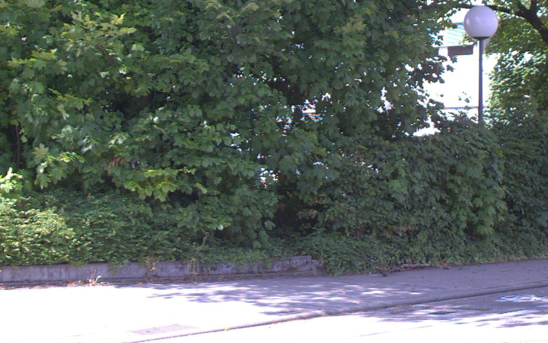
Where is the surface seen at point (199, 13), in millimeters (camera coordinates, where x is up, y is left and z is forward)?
(2066, 973, 19934)

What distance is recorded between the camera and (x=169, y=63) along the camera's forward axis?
735 inches

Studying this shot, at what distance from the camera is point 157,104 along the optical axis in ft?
66.5

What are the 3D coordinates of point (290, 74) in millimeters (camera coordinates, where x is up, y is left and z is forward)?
(1334, -228, 20982)

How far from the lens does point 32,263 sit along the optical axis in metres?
18.0

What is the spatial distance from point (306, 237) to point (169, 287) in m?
3.13

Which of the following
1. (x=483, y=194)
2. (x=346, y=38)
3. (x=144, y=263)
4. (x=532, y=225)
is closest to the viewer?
(x=144, y=263)

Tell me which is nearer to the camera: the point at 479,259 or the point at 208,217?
the point at 208,217

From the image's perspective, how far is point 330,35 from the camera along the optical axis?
69.3 ft

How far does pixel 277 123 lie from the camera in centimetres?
1944

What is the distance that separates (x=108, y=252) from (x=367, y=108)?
13.6ft

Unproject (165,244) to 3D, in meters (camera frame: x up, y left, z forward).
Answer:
(-0.90, 1.35, 18.74)

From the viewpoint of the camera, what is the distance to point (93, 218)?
18.3m

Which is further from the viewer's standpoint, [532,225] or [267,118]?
[532,225]

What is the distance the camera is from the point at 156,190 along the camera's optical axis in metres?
18.7

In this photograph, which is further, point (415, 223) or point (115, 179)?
point (415, 223)

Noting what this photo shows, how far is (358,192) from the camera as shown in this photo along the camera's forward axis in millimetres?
20414

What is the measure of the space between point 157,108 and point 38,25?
1.87 meters

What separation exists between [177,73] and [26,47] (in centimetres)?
189

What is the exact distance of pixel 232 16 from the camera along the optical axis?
1797 cm

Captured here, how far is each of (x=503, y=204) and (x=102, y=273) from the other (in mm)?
6851

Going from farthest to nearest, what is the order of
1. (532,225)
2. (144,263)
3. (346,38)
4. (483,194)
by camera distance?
(532,225) → (483,194) → (346,38) → (144,263)

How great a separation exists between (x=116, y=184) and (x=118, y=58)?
1.57m
